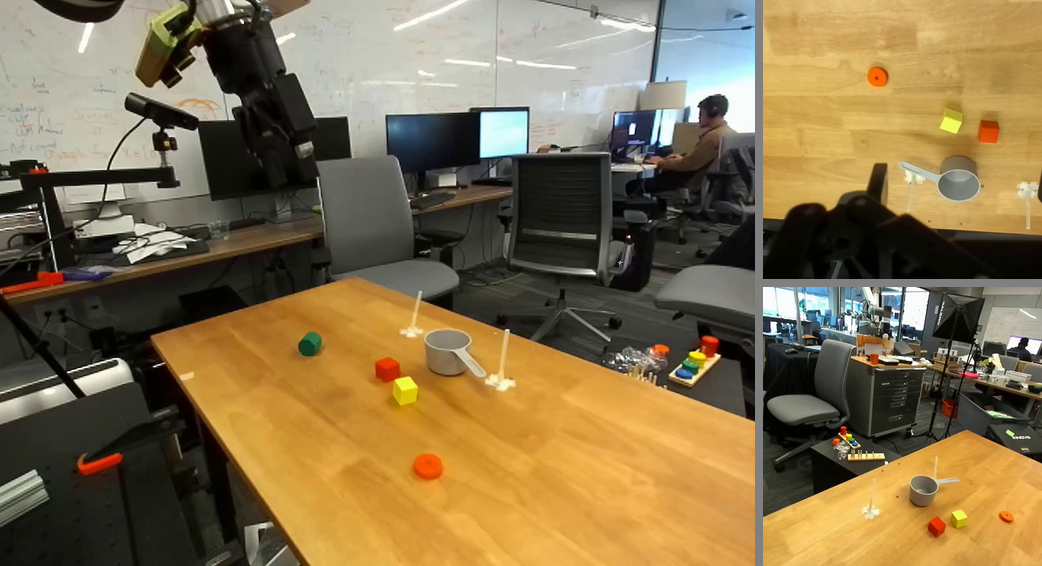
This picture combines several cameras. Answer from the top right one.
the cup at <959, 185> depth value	61.6 centimetres
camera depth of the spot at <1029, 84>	49.6 centimetres
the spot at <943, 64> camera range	50.0 centimetres
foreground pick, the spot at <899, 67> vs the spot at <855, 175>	The spot at <899, 67>
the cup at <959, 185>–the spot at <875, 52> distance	32.6 centimetres
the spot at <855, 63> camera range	52.3 centimetres
